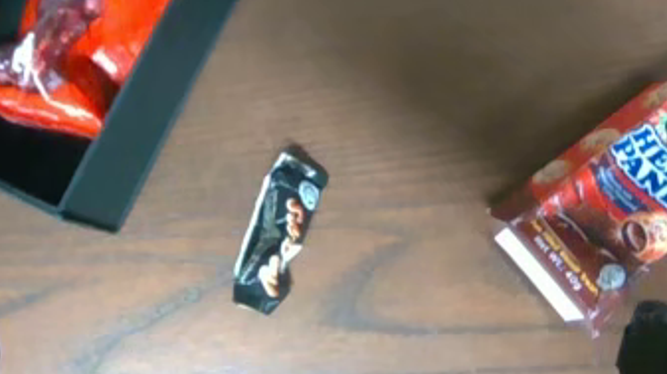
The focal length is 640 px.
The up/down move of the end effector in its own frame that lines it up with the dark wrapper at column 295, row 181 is 10.3 centimetres down.
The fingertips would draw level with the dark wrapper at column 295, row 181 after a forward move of 22.9 centimetres.
